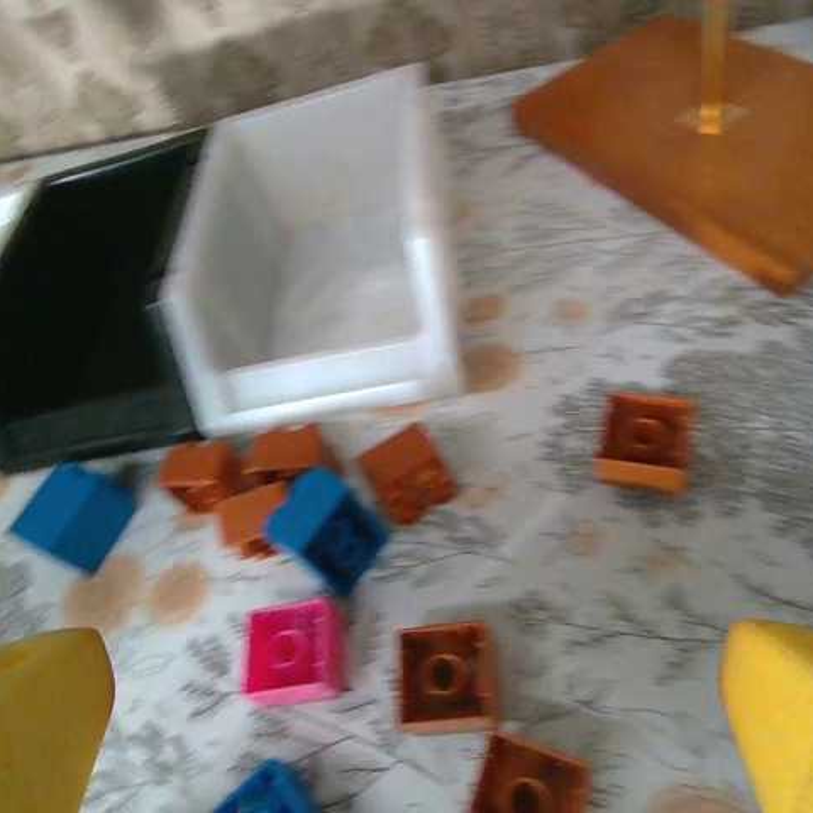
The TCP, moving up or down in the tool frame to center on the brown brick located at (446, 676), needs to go 10.6 centimeters down.
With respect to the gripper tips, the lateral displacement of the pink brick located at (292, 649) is 4.3 centimeters to the left.
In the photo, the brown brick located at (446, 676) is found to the right of the gripper.
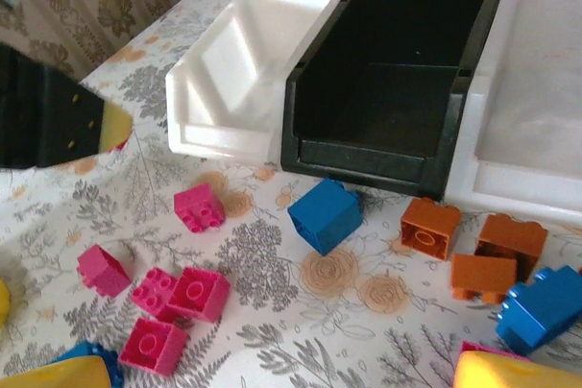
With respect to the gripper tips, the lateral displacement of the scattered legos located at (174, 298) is 7.2 centimeters to the left.
